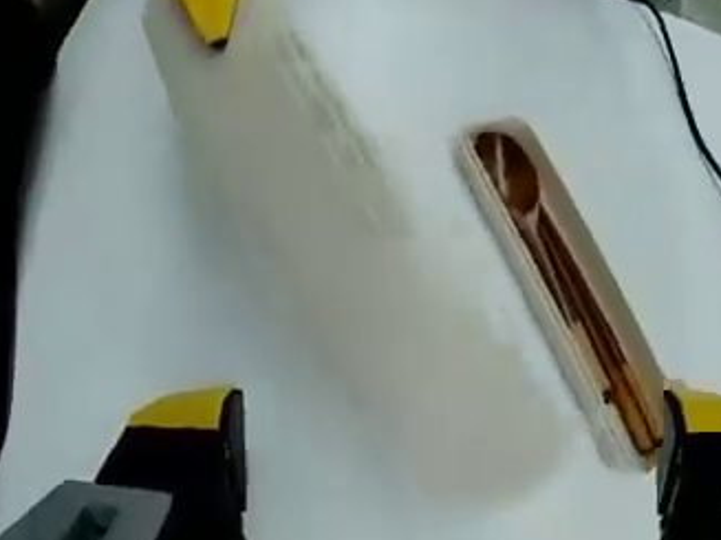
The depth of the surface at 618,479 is 22.9 cm.
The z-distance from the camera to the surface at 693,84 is 37.7 cm.
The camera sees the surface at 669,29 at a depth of 41.2 cm.
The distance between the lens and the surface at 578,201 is 29.5 cm.
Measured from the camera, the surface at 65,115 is 26.3 cm away.
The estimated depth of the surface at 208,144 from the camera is 15.3 cm.
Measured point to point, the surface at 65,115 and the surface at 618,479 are 42.1 cm apart.
